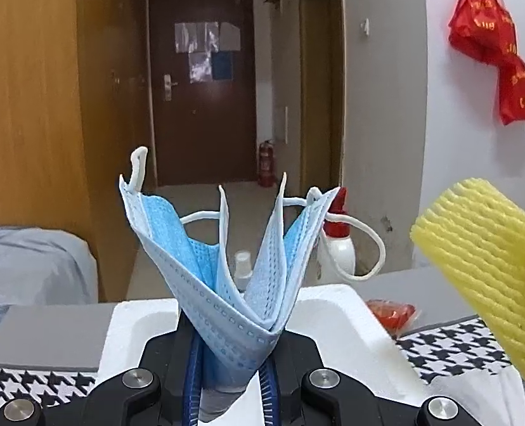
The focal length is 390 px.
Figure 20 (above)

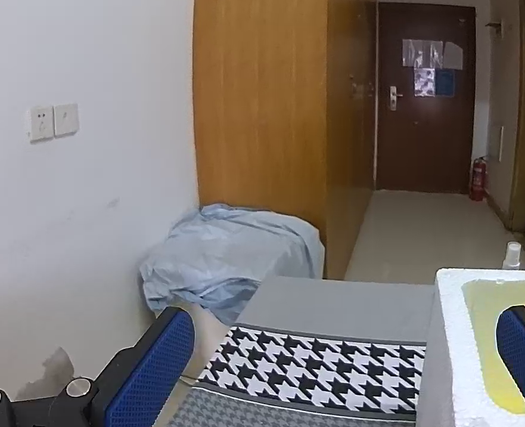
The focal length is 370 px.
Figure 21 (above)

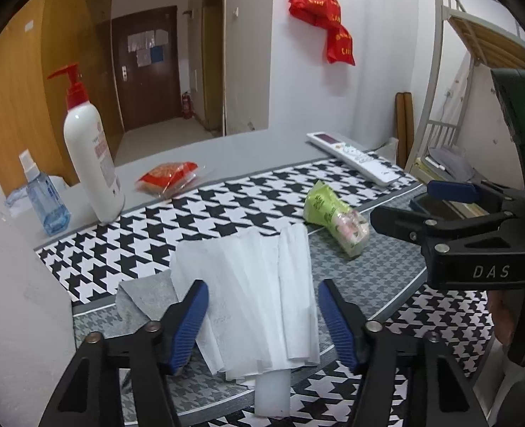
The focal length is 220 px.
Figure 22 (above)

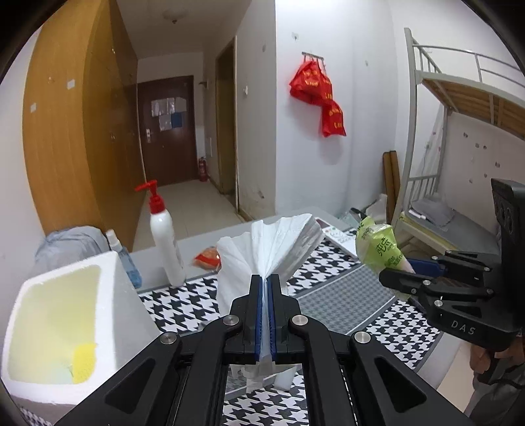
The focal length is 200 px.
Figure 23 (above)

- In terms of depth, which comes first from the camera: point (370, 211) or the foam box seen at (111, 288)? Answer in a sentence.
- When point (370, 211) and the foam box seen at (111, 288) are compared by distance to the camera, the closer is the foam box seen at (111, 288).
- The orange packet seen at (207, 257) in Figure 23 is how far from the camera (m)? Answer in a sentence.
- Looking through the camera, the orange packet seen at (207, 257) in Figure 23 is about 0.41 m away.
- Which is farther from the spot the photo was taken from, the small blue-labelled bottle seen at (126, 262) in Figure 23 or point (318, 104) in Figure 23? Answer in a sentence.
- Between the small blue-labelled bottle seen at (126, 262) in Figure 23 and point (318, 104) in Figure 23, the greater distance from the camera belongs to point (318, 104) in Figure 23.
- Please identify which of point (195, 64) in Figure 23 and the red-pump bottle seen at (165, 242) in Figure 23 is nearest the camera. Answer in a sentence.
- Comparing point (195, 64) in Figure 23 and the red-pump bottle seen at (165, 242) in Figure 23, the smaller distance from the camera belongs to the red-pump bottle seen at (165, 242) in Figure 23.
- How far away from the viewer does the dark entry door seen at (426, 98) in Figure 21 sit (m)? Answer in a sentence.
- The estimated depth of the dark entry door seen at (426, 98) in Figure 21 from the camera is 3.40 m.
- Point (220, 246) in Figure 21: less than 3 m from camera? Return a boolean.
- true
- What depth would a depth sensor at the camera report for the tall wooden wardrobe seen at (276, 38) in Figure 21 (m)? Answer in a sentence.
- The z-distance from the camera to the tall wooden wardrobe seen at (276, 38) in Figure 21 is 1.34 m.
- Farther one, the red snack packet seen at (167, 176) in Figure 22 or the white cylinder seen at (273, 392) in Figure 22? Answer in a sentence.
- Checking the red snack packet seen at (167, 176) in Figure 22 against the white cylinder seen at (273, 392) in Figure 22, the farther from the camera turns out to be the red snack packet.
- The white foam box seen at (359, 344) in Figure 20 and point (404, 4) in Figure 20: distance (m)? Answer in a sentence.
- The direct distance between the white foam box seen at (359, 344) in Figure 20 and point (404, 4) in Figure 20 works out to 1.57 m.
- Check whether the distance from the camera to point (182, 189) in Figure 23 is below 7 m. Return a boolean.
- true
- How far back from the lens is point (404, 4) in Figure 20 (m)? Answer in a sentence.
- Point (404, 4) in Figure 20 lies at roughly 1.37 m from the camera.
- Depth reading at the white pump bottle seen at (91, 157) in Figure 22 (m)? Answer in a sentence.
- The distance between the lens and the white pump bottle seen at (91, 157) in Figure 22 is 0.17 m.
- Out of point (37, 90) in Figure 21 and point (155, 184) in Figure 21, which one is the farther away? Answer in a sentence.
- Of point (37, 90) in Figure 21 and point (155, 184) in Figure 21, the one with the larger depth is point (155, 184) in Figure 21.
